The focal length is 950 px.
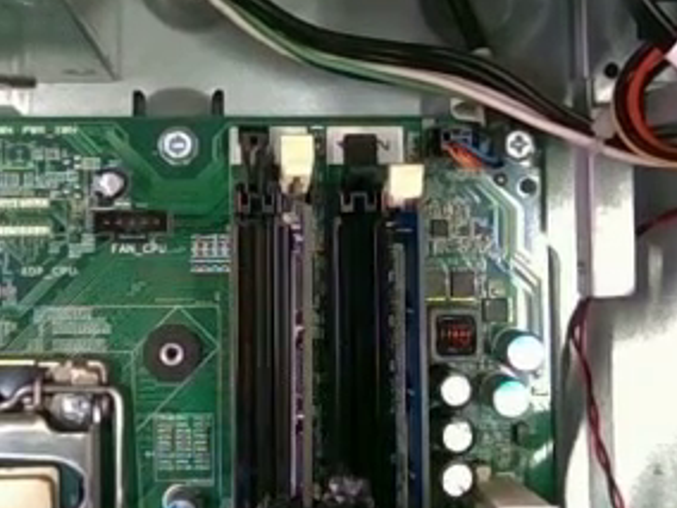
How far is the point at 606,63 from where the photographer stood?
0.214 m

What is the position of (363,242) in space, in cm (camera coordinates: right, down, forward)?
(0.5, -0.3, 19.2)

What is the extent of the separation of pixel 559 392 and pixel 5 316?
0.122m

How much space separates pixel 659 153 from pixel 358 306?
0.066 meters

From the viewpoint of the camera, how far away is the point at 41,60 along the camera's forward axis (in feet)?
0.571

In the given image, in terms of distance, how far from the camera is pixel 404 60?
20.0 cm

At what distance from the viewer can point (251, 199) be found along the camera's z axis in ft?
0.645

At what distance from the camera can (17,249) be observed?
193 millimetres

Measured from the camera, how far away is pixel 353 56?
198mm

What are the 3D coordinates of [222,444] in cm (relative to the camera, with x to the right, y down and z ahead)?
(-2.4, 3.9, 20.0)

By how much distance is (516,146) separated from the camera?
8.09 inches

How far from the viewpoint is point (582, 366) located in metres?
0.217

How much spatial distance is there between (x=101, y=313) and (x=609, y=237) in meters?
0.112

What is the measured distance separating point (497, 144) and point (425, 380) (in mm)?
53

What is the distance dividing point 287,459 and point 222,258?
4.3 centimetres

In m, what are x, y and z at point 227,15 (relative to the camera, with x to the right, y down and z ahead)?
(-0.023, -0.049, 0.191)

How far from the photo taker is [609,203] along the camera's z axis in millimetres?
216

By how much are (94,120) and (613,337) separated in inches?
5.04
